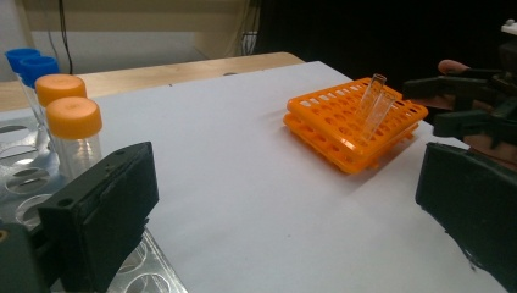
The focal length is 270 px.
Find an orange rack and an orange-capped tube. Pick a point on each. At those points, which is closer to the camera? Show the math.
Orange rack: pixel (320, 119), depth ≈ 33.2 cm
Orange-capped tube: pixel (74, 119), depth ≈ 11.5 cm
Comparison: 11.5 < 33.2
Closer to the camera: orange-capped tube
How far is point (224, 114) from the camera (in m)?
0.378
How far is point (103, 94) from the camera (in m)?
0.378
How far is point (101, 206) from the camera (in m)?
0.062
